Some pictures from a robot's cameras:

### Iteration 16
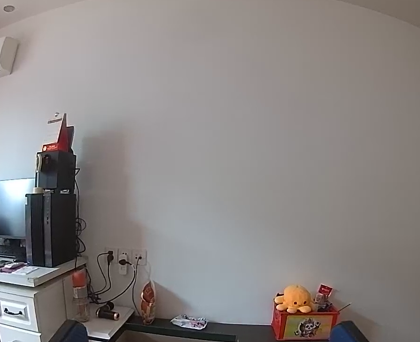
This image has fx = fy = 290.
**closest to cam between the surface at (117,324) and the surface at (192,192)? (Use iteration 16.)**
The surface at (117,324)

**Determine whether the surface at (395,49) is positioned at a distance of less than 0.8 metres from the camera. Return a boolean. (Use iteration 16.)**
False


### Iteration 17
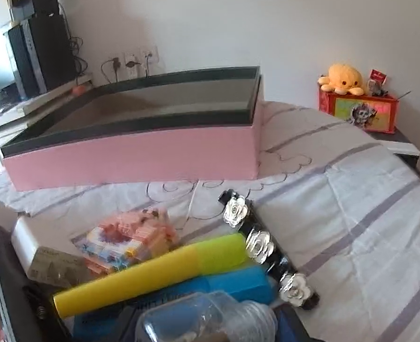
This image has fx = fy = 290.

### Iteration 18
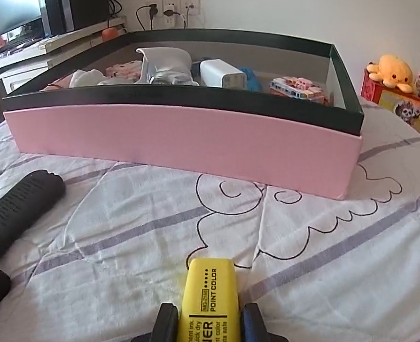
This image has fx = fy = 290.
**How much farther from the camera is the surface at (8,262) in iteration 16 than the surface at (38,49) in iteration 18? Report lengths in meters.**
0.37 metres

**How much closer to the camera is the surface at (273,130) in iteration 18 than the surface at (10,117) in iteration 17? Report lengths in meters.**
0.79 metres

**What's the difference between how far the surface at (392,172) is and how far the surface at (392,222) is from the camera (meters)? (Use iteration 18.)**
About 0.04 metres

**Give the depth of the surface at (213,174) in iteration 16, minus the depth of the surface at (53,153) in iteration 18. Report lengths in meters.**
1.37 metres

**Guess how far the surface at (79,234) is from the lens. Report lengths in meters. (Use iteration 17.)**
About 0.20 metres

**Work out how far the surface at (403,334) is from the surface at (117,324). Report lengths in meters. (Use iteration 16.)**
About 1.84 metres

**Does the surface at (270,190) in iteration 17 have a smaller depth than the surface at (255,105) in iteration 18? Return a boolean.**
False

